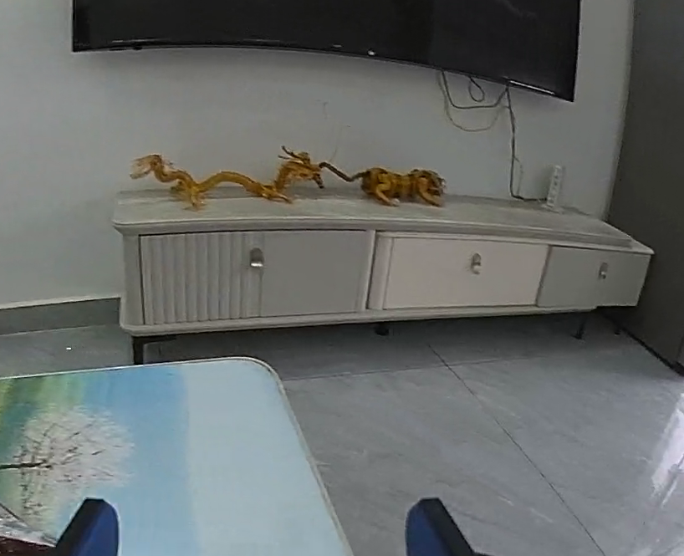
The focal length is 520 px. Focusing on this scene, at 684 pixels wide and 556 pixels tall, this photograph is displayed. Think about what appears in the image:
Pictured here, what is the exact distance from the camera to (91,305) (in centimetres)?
139.0

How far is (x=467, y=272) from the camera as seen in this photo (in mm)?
1457

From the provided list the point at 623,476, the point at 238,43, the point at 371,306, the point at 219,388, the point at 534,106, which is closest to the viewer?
the point at 219,388

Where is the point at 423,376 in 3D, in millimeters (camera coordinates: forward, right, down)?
(1368, 224, 261)

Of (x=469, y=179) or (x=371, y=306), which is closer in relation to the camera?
(x=371, y=306)

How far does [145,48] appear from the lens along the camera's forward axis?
1.162 meters

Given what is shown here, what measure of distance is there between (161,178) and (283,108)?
0.406 m

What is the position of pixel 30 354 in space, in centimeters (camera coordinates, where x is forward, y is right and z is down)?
(123.4, -86.5, 19.0)

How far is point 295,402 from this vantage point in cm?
119.0

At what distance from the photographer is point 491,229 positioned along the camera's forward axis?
142.6cm

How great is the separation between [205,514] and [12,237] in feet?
4.268

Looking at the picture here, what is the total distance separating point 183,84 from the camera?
1.271m

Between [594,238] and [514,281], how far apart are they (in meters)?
0.362

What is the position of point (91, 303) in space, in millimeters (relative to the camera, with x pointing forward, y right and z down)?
(1389, -733, 56)

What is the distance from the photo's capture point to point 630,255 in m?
1.662

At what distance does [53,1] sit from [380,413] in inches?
53.43

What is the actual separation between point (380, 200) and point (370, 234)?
171mm

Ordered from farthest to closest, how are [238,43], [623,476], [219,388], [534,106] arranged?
[534,106] → [238,43] → [623,476] → [219,388]

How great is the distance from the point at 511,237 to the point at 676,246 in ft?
2.543

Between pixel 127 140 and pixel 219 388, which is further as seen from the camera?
pixel 127 140

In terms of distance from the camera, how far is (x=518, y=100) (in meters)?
1.638

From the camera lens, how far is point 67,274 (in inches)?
53.04

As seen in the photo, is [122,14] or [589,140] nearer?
[122,14]
